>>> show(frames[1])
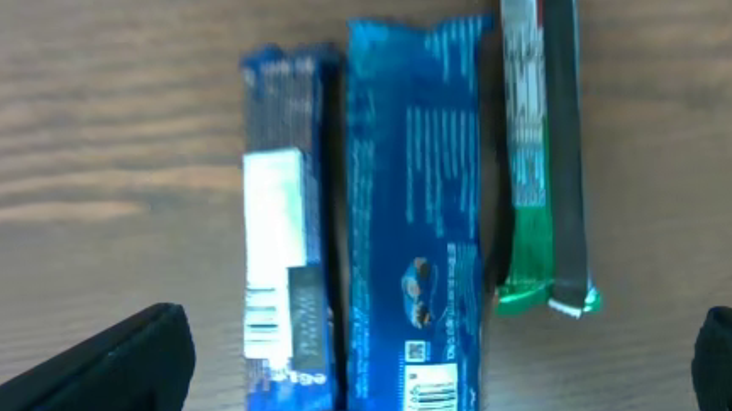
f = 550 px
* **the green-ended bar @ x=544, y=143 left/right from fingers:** 1.5 in to the right.
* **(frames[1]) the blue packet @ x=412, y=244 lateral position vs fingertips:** 0.3 in to the left.
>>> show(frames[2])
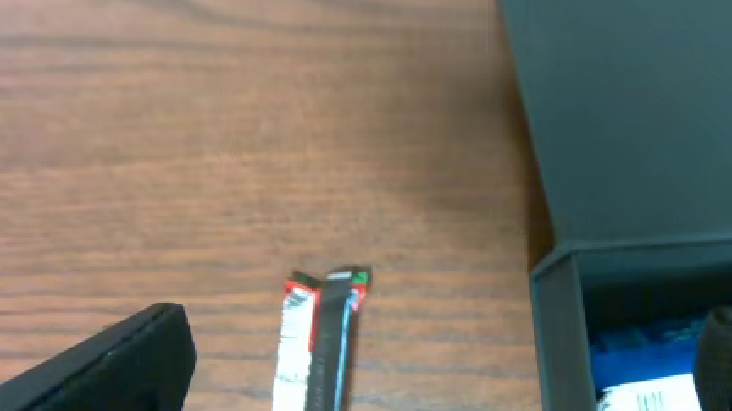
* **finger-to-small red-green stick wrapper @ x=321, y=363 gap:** 6.4 in.
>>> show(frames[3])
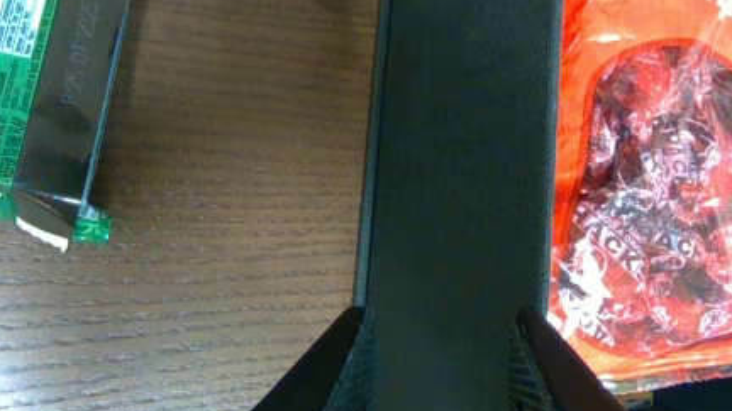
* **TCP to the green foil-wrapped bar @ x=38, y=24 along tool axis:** 1.7 in.
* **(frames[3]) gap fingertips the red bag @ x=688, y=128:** 3.3 in.
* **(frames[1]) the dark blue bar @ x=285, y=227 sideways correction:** 2.1 in to the left.
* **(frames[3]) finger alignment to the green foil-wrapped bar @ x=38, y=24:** 3.3 in to the left, then 1.7 in up.
